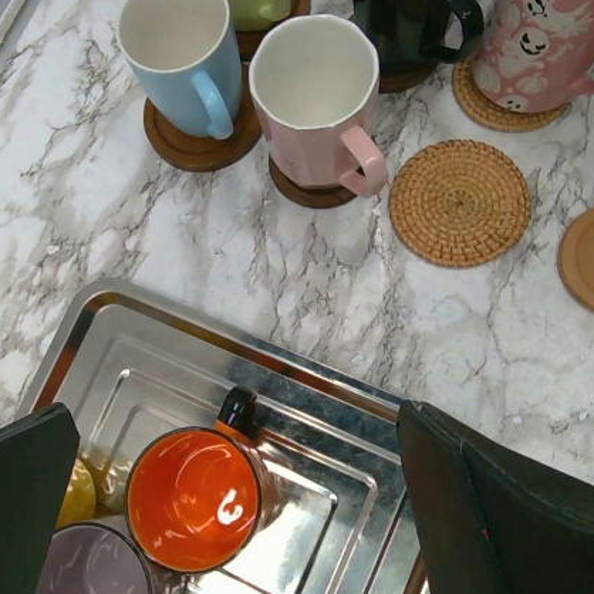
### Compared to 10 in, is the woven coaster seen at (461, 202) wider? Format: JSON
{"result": false}

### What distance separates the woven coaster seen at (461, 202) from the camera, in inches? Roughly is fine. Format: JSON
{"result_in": 17}

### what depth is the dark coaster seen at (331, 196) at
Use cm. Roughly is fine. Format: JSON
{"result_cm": 45}

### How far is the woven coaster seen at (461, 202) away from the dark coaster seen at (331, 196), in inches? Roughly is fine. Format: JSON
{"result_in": 4}

